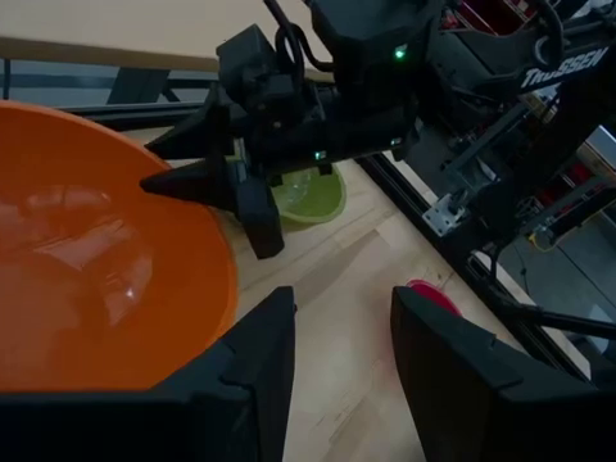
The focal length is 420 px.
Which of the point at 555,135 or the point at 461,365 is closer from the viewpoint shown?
the point at 461,365

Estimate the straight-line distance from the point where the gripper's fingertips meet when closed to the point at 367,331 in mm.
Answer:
402

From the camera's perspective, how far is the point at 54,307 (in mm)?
299

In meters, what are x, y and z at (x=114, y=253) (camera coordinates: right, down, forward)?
(-0.155, 0.018, 0.332)

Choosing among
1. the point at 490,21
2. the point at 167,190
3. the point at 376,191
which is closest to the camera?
the point at 167,190

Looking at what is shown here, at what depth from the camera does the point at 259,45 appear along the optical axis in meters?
0.261

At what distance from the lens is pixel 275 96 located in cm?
26.2

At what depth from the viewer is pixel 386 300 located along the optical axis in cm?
55.4

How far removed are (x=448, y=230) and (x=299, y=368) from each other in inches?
17.31

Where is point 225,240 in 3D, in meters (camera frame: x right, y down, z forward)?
(-0.062, 0.007, 0.314)

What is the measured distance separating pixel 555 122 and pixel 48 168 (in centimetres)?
54.1

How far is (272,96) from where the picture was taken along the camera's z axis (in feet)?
0.858

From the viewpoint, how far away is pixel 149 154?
1.072 ft

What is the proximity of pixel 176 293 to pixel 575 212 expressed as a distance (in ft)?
11.889

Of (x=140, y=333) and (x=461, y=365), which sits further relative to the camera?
(x=140, y=333)

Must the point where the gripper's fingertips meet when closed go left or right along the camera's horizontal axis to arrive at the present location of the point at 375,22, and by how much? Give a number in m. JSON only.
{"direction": "right", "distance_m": 0.027}

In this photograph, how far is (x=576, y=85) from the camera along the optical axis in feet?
1.490

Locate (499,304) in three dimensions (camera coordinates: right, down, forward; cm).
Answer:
(33.2, 12.8, 71.2)

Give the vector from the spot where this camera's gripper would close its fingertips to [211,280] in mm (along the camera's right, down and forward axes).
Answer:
(-82, 16, 195)

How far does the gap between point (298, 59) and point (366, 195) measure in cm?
45.3

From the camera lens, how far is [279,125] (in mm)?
291

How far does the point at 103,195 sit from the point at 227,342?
11.76 inches

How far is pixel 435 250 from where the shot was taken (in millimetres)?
732

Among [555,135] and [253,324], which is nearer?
[253,324]

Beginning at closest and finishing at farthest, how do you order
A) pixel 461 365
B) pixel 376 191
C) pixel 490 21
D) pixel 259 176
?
pixel 461 365, pixel 259 176, pixel 376 191, pixel 490 21

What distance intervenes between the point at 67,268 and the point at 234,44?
0.685 feet

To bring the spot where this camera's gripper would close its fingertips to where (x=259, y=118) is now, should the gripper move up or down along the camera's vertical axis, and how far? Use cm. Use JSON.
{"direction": "up", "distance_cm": 9.5}
